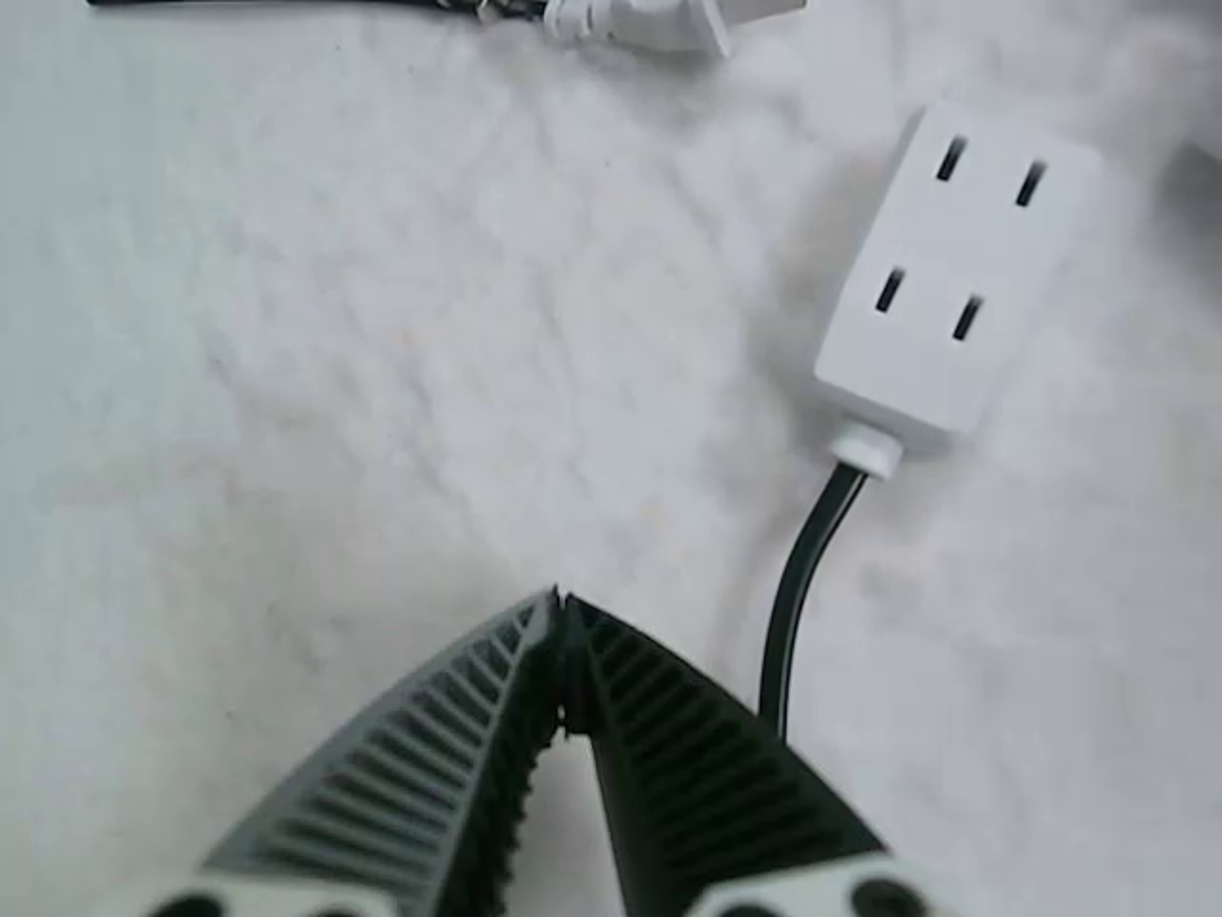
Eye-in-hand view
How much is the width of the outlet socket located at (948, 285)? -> 2.4 centimeters.
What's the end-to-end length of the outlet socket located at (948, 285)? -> 4.3 centimeters.
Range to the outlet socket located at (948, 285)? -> 12.0 centimeters.
